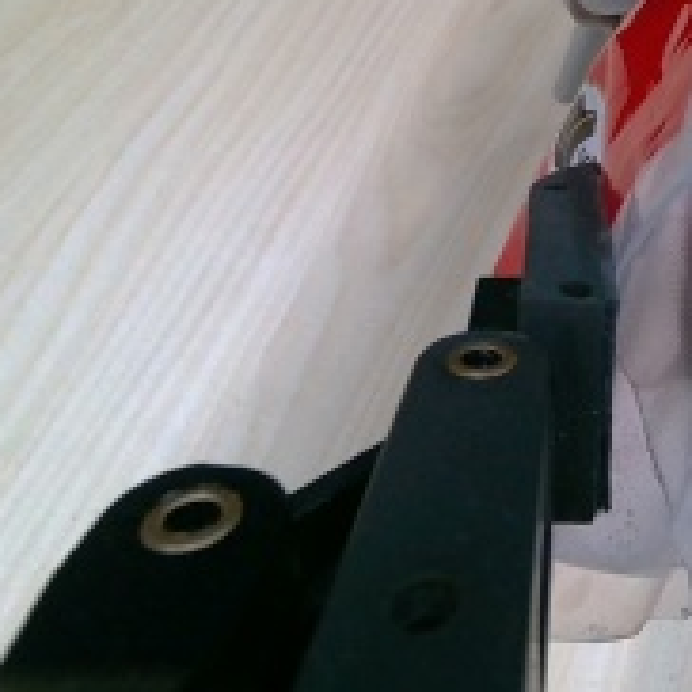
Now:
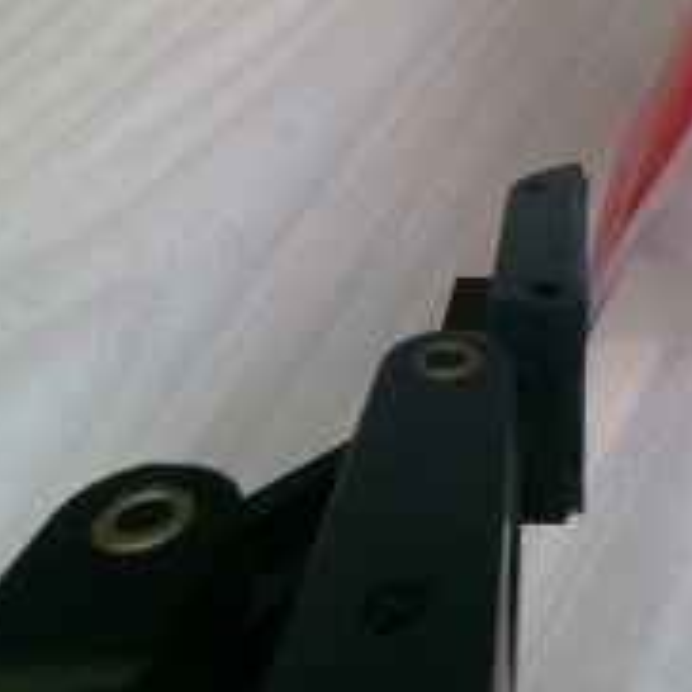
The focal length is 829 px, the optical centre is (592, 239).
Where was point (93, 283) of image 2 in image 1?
out of view
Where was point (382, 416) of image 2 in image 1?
on the gripper
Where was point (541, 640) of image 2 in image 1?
out of view
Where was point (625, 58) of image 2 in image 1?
hidden
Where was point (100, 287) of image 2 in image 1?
out of view
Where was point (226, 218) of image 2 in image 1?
out of view
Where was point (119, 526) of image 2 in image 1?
on the gripper
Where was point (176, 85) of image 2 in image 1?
hidden
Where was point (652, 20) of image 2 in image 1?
hidden
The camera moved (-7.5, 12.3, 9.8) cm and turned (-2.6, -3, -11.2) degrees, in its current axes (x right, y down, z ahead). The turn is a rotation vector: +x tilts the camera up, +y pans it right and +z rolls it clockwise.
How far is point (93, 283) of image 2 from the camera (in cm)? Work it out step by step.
Same point in image 1: out of view, so can't triangulate
Estimated depth ≈ 15.8 cm
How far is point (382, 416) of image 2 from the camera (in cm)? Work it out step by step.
Same point in image 1: it moves with the camera, so can't triangulate
Estimated depth ≈ 6.8 cm
